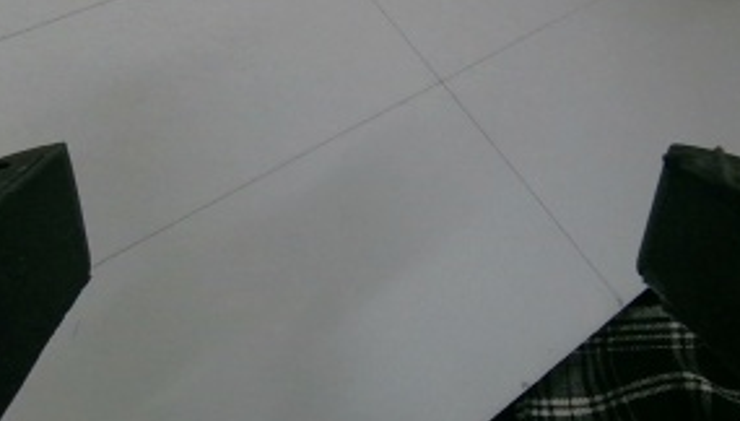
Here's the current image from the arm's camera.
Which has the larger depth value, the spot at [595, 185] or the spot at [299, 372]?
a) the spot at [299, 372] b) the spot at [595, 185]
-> b)
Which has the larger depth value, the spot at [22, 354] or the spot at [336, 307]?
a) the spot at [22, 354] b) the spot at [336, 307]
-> b)
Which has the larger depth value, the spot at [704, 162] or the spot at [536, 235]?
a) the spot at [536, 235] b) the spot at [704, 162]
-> a)
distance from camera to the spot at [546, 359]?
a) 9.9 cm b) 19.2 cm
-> b)
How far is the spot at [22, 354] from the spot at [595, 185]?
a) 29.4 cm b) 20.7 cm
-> b)
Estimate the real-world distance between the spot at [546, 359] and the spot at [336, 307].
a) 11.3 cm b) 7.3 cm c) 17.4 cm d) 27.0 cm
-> b)
